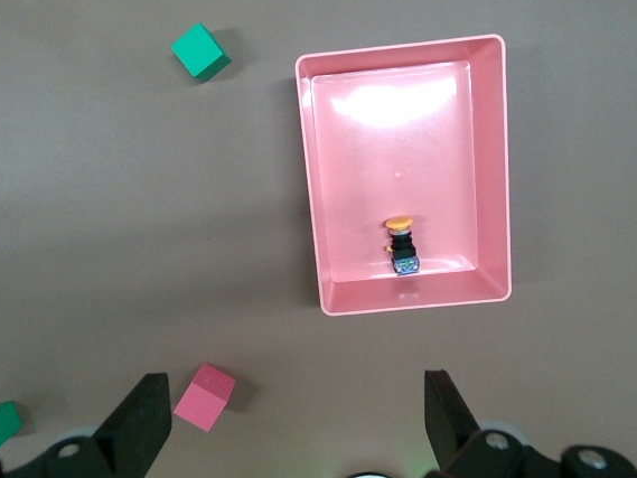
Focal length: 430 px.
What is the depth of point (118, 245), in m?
0.647
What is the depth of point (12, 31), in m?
0.591
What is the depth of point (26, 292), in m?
0.667
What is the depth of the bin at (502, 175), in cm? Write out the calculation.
Real size ≈ 32.3 cm
Opposite edges: (399, 46), (422, 307)
Apparent size = √((422 - 399)² + (307 - 46)²) = 262 px
Distance = focal length × real size / apparent size = 430 × 32.3 / 262 = 53.0 cm
